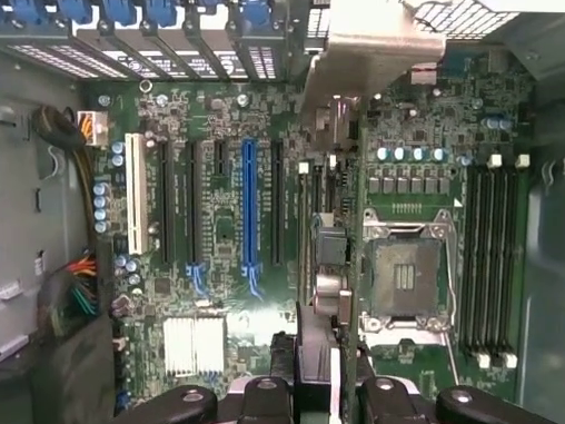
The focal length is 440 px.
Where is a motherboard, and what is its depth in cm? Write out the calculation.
Pixel: (222, 201)
Opposite edges: (98, 233), (524, 223)
Size in pixels = sqrt((524 - 98)^2 + (233 - 223)^2) = 426 px
Real size ≈ 31.6 cm
Distance from the camera = focal length * real size / size in pixels = 440 * 31.6 / 426 = 32.6 cm
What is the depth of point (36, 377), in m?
0.220
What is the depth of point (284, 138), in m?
0.318
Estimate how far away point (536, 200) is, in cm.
31.7
